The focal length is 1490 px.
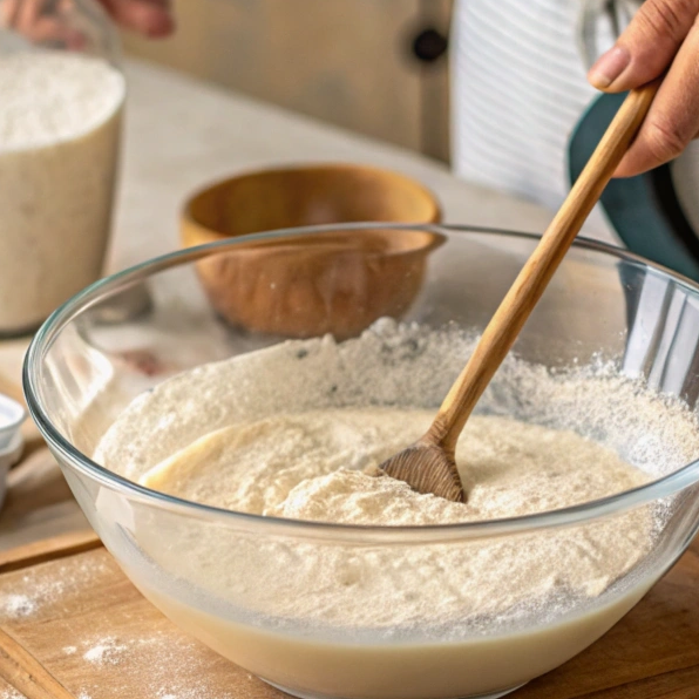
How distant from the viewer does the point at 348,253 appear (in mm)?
857

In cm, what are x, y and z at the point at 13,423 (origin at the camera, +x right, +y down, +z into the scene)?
(-19, 4, 85)

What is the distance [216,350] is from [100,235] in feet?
0.75

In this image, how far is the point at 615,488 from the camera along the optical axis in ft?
2.38

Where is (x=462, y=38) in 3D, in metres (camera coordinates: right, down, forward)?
(0.09, -0.25, 1.21)

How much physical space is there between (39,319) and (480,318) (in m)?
0.38

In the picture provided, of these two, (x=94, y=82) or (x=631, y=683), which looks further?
(x=94, y=82)

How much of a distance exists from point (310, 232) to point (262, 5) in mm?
1625

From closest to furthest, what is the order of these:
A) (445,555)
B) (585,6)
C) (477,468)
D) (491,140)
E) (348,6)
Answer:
(445,555), (477,468), (585,6), (491,140), (348,6)

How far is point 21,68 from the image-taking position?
1083mm

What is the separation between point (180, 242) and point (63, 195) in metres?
0.14

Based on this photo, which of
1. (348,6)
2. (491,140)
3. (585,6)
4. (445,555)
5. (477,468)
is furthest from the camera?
(348,6)

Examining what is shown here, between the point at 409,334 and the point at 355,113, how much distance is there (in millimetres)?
1520

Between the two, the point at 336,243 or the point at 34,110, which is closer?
the point at 336,243

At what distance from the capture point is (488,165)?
1.24 metres

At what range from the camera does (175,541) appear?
2.04 ft

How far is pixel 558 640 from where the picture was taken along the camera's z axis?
0.63m

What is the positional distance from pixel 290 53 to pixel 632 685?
1838 mm

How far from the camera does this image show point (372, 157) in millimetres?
1390

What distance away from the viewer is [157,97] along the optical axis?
1561 millimetres

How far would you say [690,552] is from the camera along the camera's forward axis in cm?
79

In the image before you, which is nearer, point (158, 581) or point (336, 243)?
point (158, 581)

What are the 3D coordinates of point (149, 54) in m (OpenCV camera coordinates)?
(-0.35, -0.51, 2.60)
